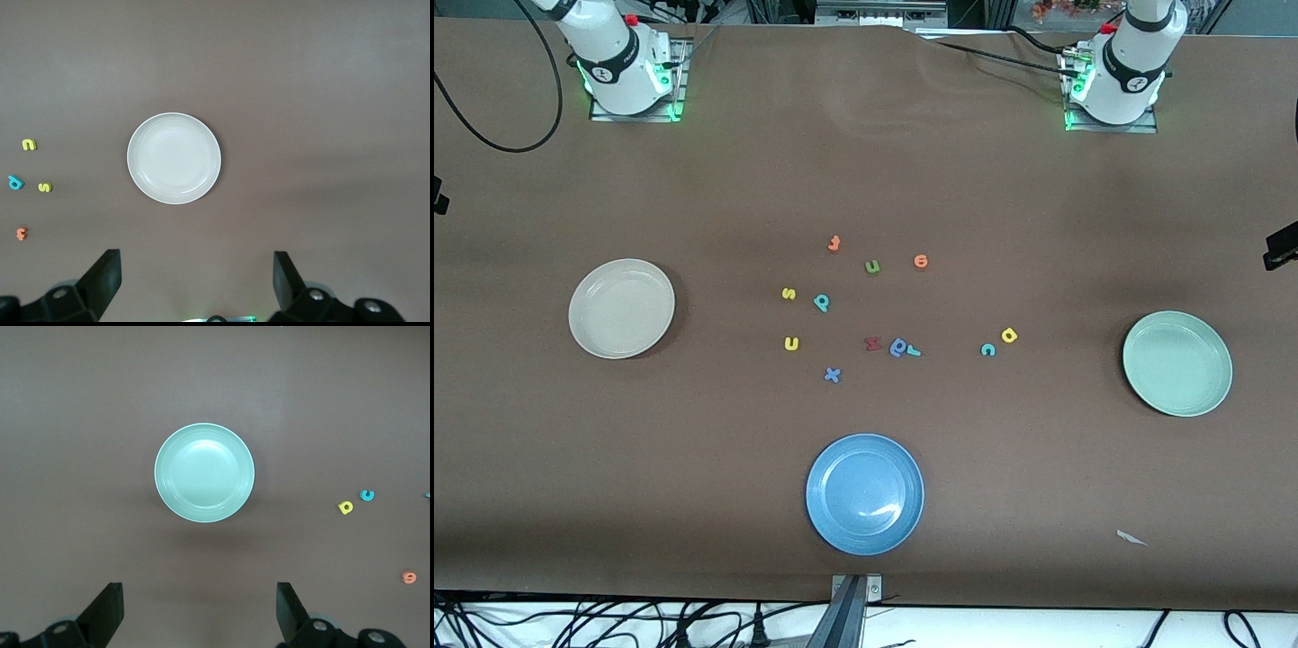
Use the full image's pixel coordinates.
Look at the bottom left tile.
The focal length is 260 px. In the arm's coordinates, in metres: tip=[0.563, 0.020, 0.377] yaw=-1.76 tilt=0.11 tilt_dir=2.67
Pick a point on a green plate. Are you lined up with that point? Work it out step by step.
Green plate: pixel (205, 473)
Where the gripper would land: (218, 483)
Error right in the image ≈ -0.026 m
Error up in the image ≈ 0.022 m
Image right, in the arm's axes = (cos(yaw), sin(yaw)) = (cos(-1.76), sin(-1.76)) = (-0.188, -0.982)
Image up, in the arm's axes = (-sin(yaw), cos(yaw)) = (0.982, -0.188)
Move = error right × image right + error up × image up = -0.026 × (-0.188, -0.982) + 0.022 × (0.982, -0.188) = (0.026, 0.021) m
New position = tip + move = (0.563, 0.020) + (0.026, 0.021) = (0.589, 0.041) m
Length of the move = √(0.026² + 0.021²) = 0.033 m
Lined up (within 0.02 m)? 0.033 ≥ 0.02, so no
